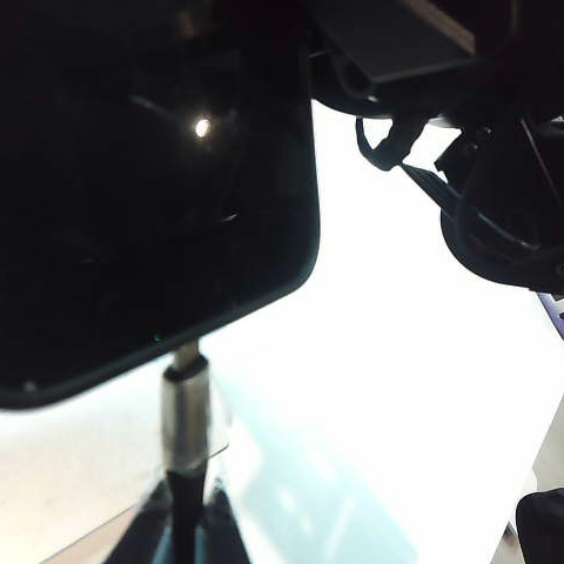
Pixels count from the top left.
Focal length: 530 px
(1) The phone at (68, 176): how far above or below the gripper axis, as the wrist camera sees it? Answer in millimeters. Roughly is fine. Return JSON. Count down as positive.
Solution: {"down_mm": -59}
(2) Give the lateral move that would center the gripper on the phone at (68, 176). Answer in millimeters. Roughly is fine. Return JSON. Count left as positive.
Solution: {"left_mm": 12}
